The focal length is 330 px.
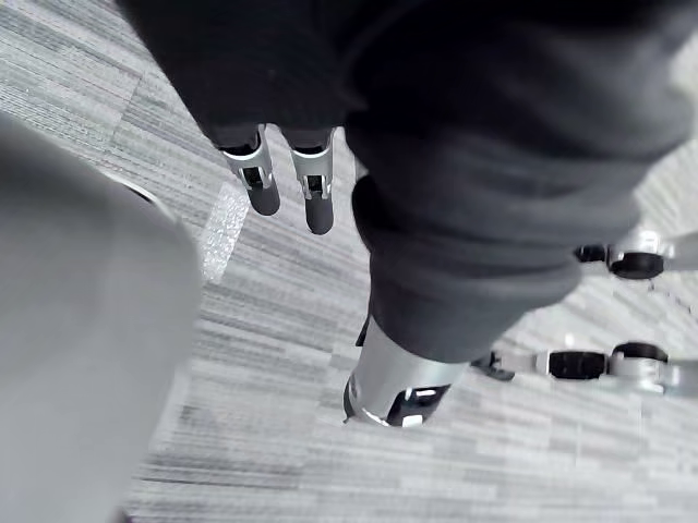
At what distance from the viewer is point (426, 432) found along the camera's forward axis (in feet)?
2.536

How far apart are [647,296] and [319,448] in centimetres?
143.6

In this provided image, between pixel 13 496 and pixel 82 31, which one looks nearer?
pixel 13 496

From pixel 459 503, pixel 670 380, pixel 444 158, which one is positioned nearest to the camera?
pixel 444 158

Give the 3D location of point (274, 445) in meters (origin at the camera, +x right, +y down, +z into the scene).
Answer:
(-0.151, 0.298, 0.586)

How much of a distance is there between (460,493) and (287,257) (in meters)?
0.694

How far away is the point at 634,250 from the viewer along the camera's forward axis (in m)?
0.595

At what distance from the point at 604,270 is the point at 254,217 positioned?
0.701 meters

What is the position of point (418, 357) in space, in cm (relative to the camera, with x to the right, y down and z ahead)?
(2.3, 3.2, 12.9)

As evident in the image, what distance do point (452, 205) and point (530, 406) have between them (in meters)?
1.049

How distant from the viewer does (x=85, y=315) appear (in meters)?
0.109

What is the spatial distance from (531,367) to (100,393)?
894 mm

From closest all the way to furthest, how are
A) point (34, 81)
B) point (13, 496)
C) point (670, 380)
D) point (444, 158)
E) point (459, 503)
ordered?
point (444, 158), point (13, 496), point (34, 81), point (670, 380), point (459, 503)

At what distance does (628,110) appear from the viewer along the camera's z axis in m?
0.049

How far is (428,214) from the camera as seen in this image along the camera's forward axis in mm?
71

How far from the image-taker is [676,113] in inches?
1.98

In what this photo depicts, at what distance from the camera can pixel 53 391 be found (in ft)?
0.327

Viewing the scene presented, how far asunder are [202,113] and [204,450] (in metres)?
0.585

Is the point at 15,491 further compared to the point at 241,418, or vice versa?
the point at 241,418

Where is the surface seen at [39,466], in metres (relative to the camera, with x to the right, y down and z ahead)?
(-0.096, 0.057, 0.098)

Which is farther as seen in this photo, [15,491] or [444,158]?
[15,491]

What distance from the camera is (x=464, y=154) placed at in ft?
0.198

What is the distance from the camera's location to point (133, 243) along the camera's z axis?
5.29 inches
